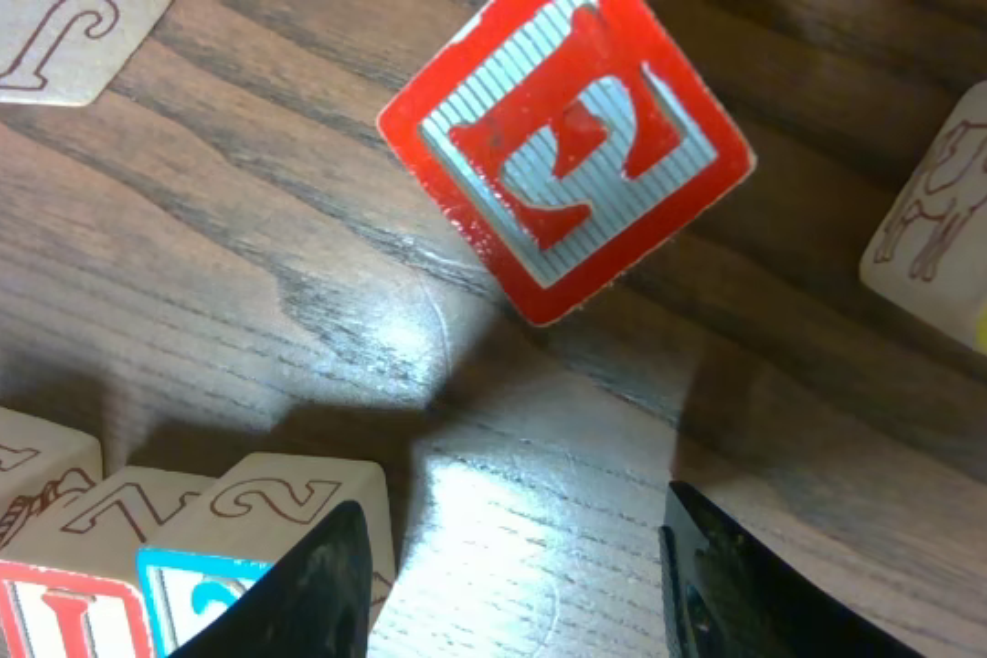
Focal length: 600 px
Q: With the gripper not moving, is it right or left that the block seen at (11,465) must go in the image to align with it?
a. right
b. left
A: a. right
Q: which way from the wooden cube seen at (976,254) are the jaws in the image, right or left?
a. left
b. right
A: a. left
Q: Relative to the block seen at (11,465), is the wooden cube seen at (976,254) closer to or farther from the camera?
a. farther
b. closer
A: b. closer
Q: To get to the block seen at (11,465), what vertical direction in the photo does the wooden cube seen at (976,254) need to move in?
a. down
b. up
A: a. down
